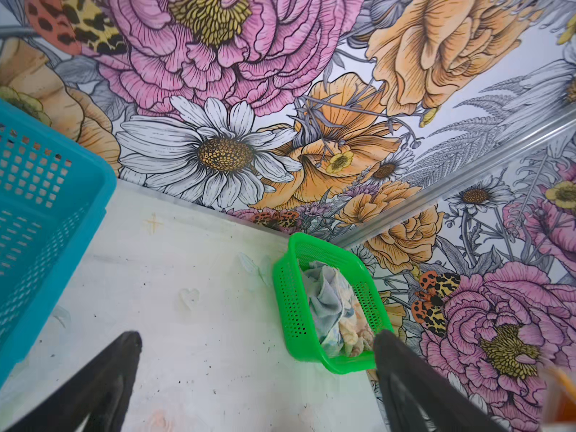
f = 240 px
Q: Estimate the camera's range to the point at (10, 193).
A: About 0.252 m.
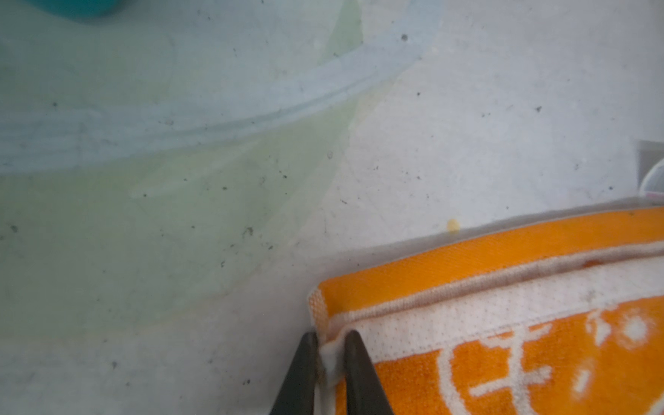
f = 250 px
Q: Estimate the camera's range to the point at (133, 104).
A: About 0.088 m.
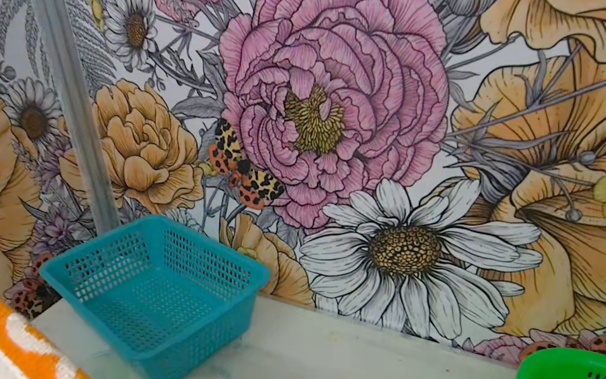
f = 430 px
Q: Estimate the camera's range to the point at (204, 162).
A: About 0.779 m.
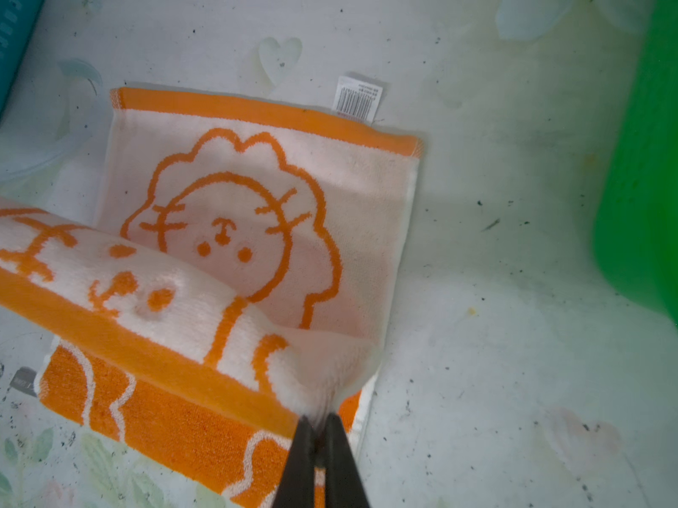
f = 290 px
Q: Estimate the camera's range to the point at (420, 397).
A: About 0.179 m.
